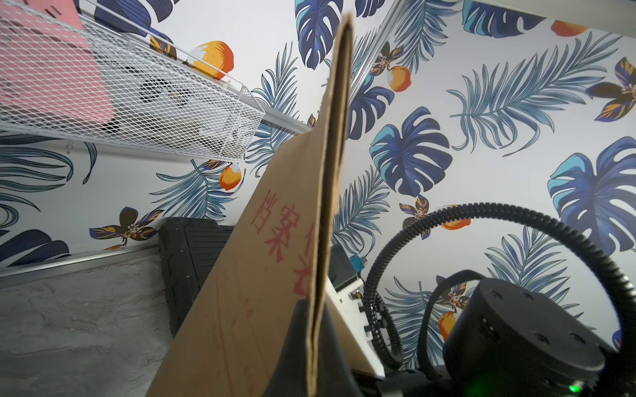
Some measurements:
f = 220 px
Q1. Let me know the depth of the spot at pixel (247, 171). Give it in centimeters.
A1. 69.1 centimeters.

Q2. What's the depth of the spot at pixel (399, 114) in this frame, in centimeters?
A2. 74.5 centimeters.

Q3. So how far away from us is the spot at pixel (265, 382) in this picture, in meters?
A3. 0.091 meters.

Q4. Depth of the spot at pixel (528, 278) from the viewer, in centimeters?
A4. 56.5 centimeters.

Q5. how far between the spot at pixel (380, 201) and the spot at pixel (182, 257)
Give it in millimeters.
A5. 599 millimeters.

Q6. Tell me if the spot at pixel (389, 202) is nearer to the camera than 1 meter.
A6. Yes.

